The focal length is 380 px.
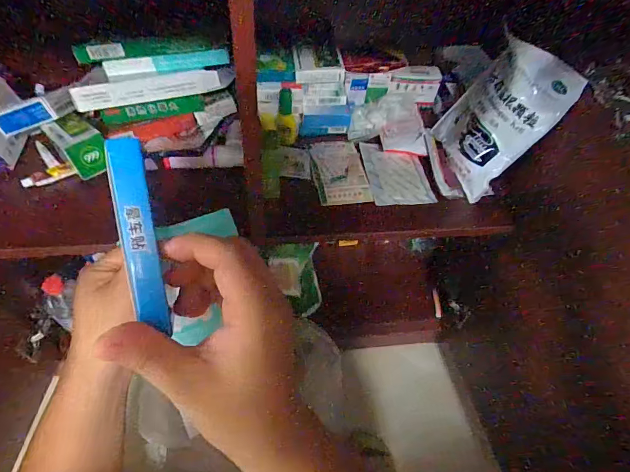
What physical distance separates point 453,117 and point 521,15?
0.179 meters

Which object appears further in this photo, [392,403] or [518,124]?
[392,403]

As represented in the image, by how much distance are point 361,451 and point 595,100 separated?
0.607 m

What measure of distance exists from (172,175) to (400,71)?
0.459 m

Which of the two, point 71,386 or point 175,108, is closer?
point 71,386

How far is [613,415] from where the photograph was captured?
1.437 feet

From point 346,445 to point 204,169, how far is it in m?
0.507

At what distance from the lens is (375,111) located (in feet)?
2.237

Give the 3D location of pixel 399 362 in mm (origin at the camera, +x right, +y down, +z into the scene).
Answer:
(223, 335, 1011)

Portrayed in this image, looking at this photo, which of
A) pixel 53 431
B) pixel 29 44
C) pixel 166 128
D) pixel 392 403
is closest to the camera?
pixel 53 431

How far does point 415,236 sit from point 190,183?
0.429 meters

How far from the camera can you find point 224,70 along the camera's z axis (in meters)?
0.572

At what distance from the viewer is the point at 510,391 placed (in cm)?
66.7

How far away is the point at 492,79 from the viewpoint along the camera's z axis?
588mm

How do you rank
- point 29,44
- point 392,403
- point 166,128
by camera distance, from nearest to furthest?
point 29,44 < point 166,128 < point 392,403

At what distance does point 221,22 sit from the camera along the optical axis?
0.554 m

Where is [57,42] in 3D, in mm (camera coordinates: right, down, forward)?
(-352, -265, 520)

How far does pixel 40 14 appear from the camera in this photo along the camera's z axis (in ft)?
1.620

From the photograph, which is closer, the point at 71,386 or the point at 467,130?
the point at 71,386

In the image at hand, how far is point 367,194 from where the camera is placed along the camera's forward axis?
1.950 ft

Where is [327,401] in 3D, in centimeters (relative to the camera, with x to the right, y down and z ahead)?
(2.3, 29.0, 66.8)

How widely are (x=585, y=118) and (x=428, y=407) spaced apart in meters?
0.750

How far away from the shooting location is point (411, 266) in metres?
0.746
